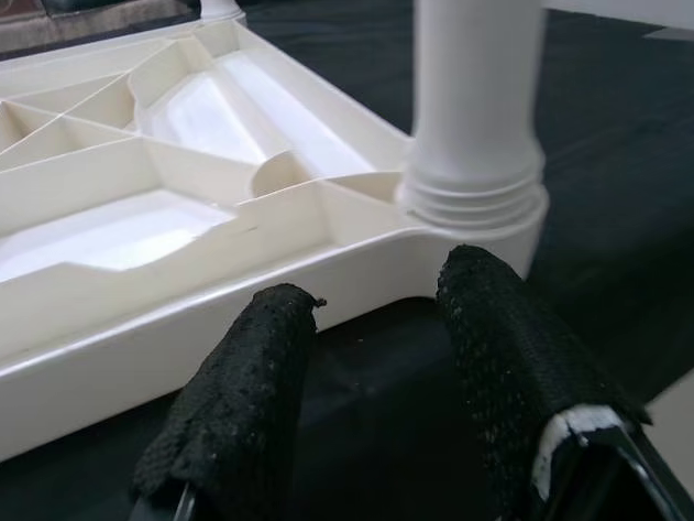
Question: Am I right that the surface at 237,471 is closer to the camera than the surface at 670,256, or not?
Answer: Yep.

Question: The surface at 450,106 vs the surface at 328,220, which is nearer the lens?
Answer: surface at 450,106

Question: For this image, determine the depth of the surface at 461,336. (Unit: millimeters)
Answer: 82

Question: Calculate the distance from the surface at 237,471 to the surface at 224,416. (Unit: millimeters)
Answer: 7

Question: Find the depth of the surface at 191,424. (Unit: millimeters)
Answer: 58

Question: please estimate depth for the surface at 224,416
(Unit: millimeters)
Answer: 58

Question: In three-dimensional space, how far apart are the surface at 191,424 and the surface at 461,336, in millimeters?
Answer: 48

